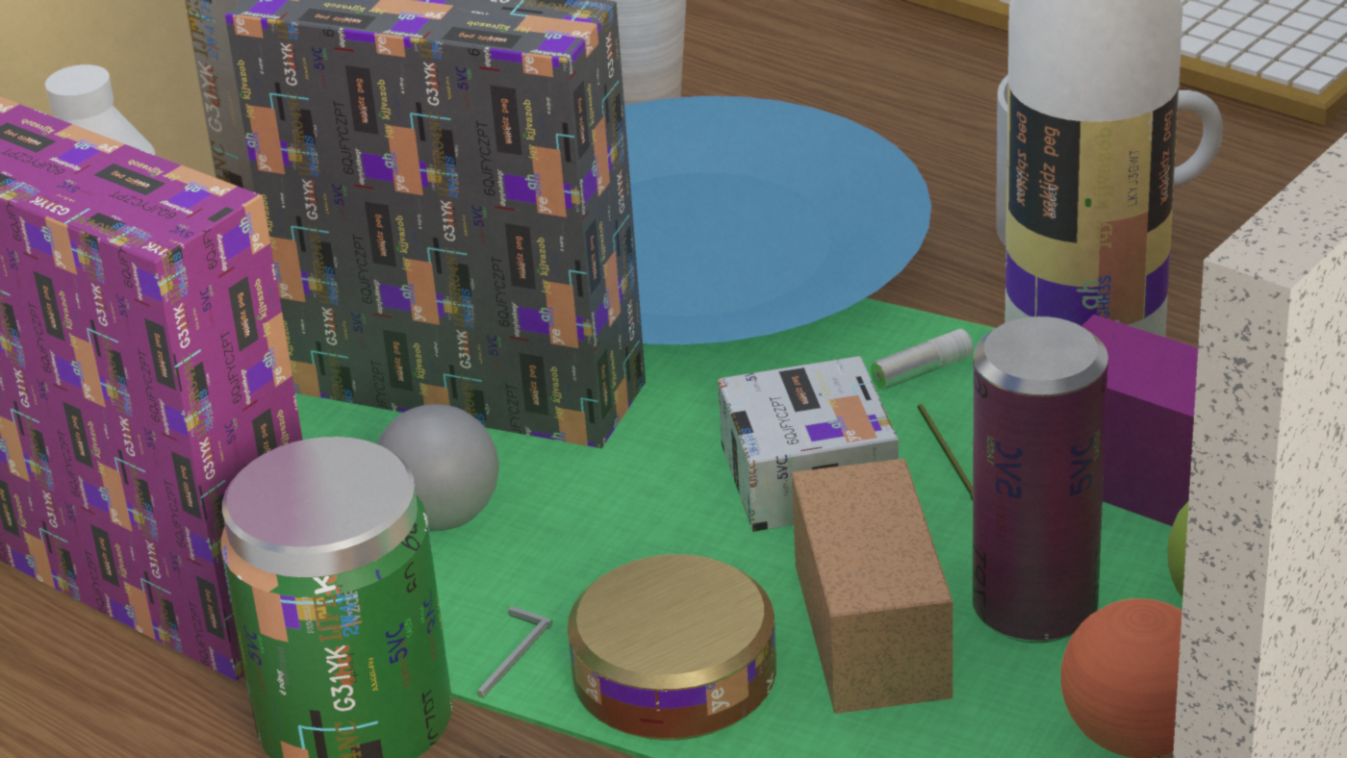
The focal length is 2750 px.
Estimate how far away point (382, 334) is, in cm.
128.9
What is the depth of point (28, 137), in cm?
112.4
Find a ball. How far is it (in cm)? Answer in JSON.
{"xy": [445, 462], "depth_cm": 120.0}
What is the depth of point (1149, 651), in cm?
105.2
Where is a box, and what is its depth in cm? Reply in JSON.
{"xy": [799, 430], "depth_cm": 121.7}
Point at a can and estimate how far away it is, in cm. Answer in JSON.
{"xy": [1037, 477], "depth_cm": 109.5}
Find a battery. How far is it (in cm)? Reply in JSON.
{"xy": [922, 359], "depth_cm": 130.5}
